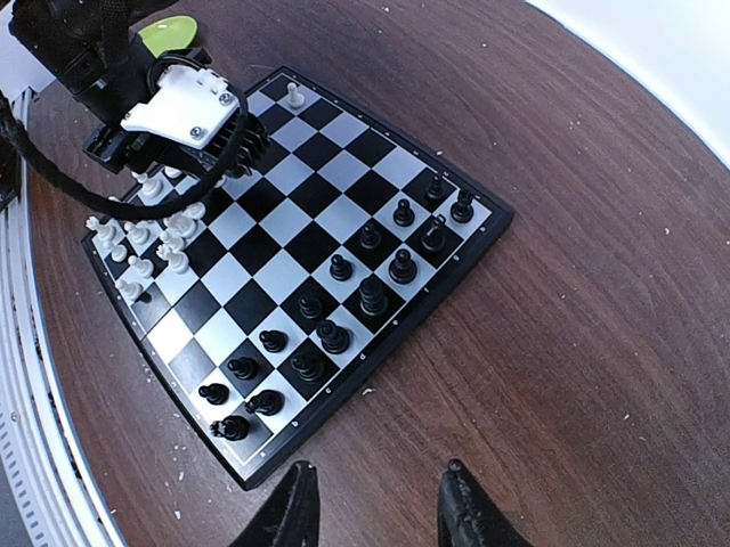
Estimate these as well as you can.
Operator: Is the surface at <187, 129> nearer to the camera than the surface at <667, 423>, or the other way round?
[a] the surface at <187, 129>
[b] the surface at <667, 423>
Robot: a
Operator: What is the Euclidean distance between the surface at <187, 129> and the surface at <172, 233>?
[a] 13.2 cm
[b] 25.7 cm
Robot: a
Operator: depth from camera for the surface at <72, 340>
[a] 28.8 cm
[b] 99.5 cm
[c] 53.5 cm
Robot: a
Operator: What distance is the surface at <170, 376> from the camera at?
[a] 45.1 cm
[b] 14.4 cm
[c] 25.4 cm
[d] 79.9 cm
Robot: c
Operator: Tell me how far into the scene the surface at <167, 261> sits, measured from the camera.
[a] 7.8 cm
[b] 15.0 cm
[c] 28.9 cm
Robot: c
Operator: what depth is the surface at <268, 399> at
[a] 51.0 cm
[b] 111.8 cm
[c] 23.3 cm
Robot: c
